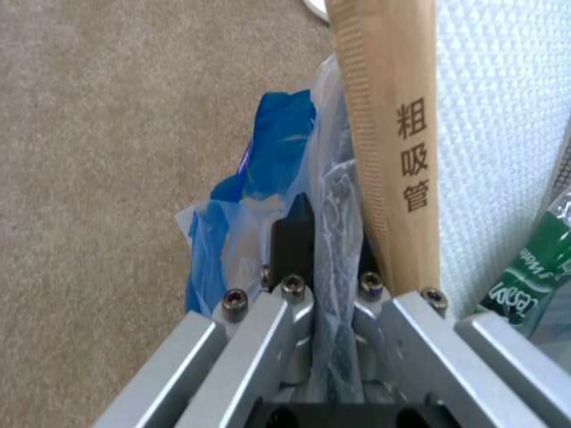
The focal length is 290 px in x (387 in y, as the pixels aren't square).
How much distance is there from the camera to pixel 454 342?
0.234 feet

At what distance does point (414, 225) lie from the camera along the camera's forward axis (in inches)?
3.61

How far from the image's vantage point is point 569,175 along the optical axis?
0.134m

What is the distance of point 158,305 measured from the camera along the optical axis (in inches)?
13.40

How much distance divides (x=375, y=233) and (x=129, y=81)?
448 mm

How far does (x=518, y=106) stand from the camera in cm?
11.5

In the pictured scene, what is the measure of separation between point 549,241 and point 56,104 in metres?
0.516

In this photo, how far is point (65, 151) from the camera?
37.1 cm

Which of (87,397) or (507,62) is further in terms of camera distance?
(87,397)

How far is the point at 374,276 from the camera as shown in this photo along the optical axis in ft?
0.333

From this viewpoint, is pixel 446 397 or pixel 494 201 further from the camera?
pixel 494 201

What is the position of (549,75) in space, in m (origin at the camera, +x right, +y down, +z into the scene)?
(0.107, -0.043, 0.116)

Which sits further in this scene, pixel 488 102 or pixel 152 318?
pixel 152 318

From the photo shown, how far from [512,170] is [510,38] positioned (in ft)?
0.145

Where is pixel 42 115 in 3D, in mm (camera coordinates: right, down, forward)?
(-321, -100, 379)

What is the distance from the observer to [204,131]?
0.432 metres

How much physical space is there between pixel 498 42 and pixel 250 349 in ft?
0.380
